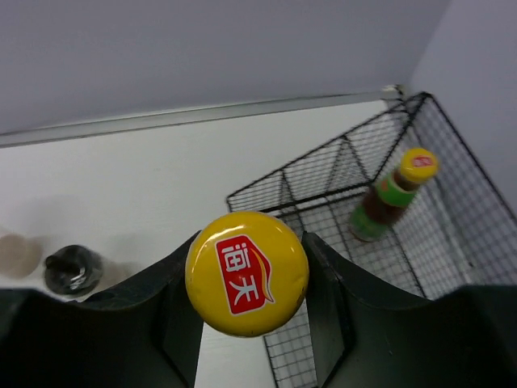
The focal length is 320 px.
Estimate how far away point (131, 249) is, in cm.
50.0
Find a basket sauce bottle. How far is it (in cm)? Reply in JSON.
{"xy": [390, 196], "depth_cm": 32.5}
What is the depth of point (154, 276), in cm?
9.0
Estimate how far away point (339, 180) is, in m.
0.532
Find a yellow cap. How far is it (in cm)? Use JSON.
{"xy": [246, 268], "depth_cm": 8.6}
